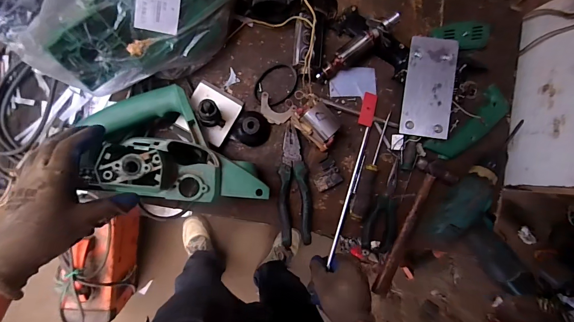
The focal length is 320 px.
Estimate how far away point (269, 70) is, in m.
0.514
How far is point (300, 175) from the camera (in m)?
0.495
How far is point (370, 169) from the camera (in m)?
0.510
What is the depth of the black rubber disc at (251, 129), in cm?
50.0
